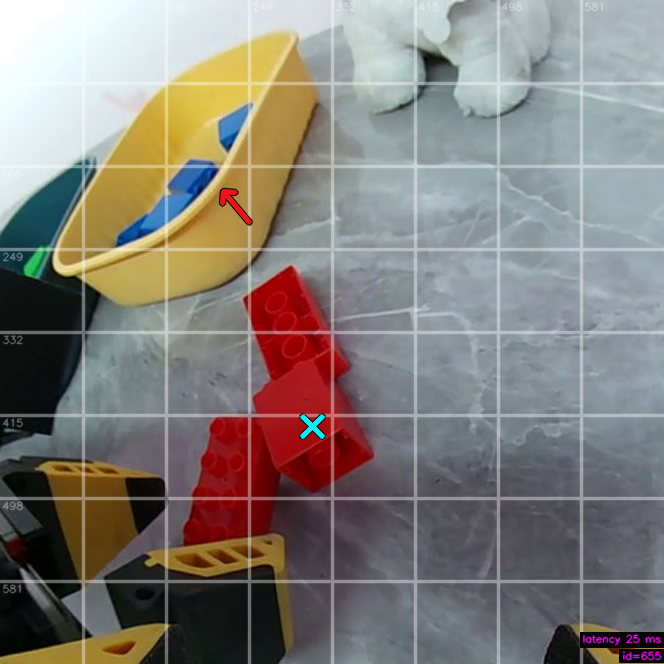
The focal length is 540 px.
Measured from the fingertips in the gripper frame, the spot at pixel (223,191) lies 0.08m to the left, 0.06m up and 0.23m forward.
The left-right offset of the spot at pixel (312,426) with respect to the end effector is 0.02m to the left.
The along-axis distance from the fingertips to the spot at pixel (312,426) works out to 0.12m.
